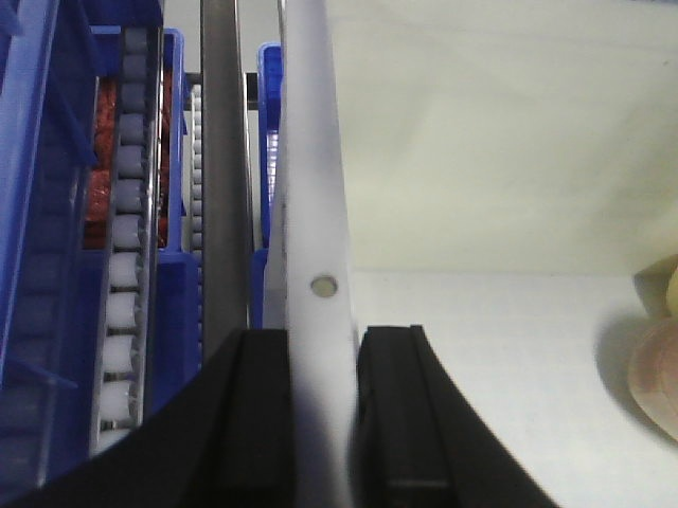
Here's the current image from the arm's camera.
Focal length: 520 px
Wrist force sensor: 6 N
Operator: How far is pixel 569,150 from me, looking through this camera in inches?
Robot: 11.0 inches
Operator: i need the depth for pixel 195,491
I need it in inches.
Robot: 2.6 inches
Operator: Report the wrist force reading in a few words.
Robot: 6 N
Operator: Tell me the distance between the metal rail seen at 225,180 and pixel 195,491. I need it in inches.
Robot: 16.0 inches
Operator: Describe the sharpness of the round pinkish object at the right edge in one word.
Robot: Blurry
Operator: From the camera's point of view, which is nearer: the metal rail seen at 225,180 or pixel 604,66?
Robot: pixel 604,66
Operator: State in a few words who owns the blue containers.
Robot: Can't tell from the photo
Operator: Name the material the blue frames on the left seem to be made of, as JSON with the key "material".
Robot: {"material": "plastic"}
